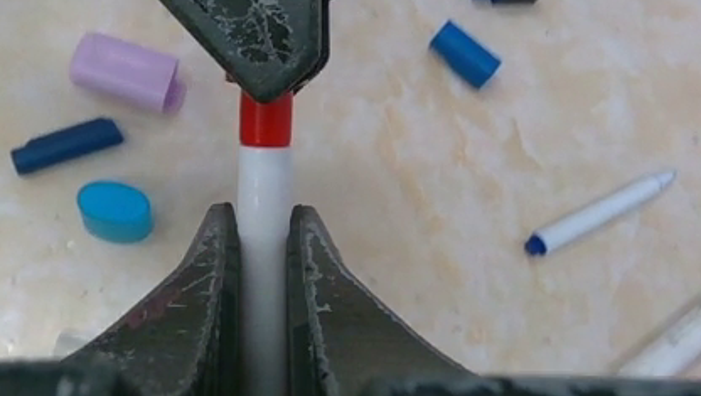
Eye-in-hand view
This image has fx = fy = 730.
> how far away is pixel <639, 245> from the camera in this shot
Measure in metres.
Roughly 0.335 m.
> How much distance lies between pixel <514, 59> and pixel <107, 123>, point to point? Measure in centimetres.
I get 18.8 cm.
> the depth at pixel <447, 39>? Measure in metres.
0.323 m from the camera.
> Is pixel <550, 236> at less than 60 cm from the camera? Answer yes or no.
yes
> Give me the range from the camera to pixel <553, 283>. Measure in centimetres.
Somewhere near 31.9 cm.
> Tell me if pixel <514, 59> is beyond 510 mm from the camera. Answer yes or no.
no
